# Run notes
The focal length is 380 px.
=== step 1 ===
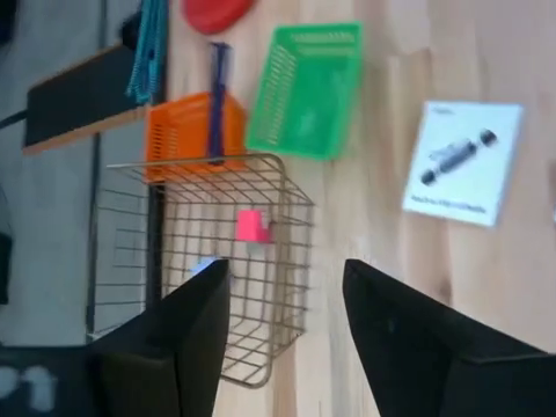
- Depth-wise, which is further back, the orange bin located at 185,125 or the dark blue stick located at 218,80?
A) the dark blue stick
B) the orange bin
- B)
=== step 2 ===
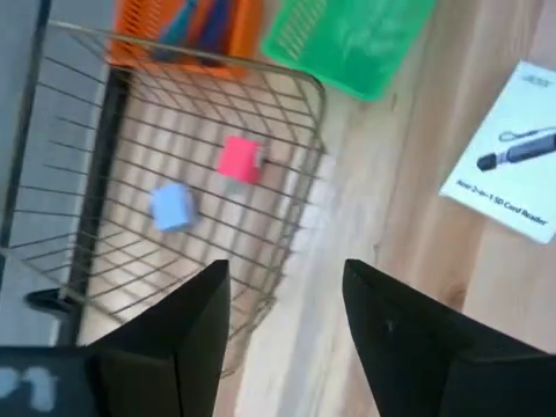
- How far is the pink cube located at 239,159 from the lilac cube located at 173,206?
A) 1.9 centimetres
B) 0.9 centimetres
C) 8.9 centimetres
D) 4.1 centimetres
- C)
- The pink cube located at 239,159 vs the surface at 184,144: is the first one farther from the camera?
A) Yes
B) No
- B)
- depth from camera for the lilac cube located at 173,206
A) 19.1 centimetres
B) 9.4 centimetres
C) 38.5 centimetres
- C)
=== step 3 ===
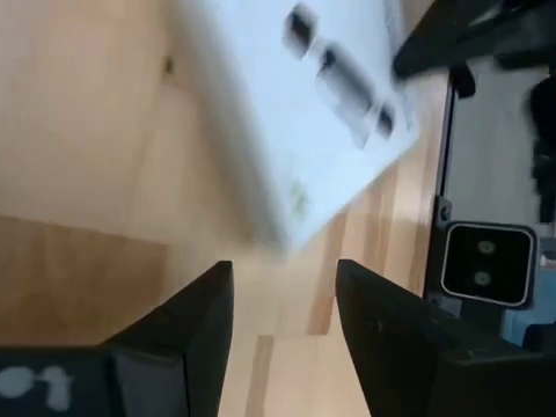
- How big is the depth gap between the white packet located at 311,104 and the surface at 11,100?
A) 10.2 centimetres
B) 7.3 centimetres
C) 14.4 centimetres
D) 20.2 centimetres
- B)
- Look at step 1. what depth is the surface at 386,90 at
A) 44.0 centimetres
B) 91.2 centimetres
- A)
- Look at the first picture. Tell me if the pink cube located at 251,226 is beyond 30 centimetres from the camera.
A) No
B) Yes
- B)
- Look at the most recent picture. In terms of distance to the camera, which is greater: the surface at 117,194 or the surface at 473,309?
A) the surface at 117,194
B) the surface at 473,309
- B)
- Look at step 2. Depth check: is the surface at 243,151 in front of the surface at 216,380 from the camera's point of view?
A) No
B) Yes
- A)
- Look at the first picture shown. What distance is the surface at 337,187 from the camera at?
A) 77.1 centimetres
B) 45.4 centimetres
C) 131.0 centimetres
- B)
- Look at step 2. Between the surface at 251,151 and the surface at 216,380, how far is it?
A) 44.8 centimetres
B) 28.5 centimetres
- B)
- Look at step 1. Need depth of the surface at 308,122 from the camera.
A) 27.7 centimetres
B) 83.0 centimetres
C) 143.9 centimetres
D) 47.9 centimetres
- D)
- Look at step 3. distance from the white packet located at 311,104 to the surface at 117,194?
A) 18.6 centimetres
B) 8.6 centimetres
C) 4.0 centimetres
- B)
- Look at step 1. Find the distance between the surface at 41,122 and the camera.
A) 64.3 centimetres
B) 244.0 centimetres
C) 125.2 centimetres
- B)
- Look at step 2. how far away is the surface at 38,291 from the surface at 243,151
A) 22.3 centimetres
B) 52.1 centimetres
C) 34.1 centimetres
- C)
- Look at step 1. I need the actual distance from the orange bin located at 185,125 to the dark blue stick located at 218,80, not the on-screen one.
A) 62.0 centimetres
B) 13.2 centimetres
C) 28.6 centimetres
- B)
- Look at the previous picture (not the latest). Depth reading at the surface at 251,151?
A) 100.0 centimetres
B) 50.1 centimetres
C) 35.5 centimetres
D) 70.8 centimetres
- C)
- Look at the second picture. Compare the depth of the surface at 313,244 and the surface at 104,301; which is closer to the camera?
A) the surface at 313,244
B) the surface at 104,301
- A)
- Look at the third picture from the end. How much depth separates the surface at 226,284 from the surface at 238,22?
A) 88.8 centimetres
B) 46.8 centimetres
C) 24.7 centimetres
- B)
